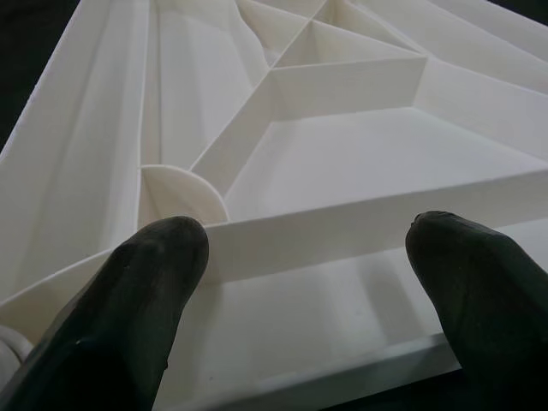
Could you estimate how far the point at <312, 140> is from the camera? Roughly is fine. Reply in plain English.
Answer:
The point at <312, 140> has a depth from the camera of 0.20 m.
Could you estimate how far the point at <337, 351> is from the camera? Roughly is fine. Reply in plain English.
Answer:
The point at <337, 351> has a depth from the camera of 0.12 m.
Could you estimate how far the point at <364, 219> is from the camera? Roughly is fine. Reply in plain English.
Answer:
The point at <364, 219> has a depth from the camera of 0.13 m.
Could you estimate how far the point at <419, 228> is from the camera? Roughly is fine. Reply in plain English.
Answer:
The point at <419, 228> has a depth from the camera of 0.10 m.
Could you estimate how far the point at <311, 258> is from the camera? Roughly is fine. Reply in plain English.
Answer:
The point at <311, 258> has a depth from the camera of 0.14 m.
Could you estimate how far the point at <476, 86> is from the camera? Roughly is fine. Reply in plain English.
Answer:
The point at <476, 86> has a depth from the camera of 0.21 m.
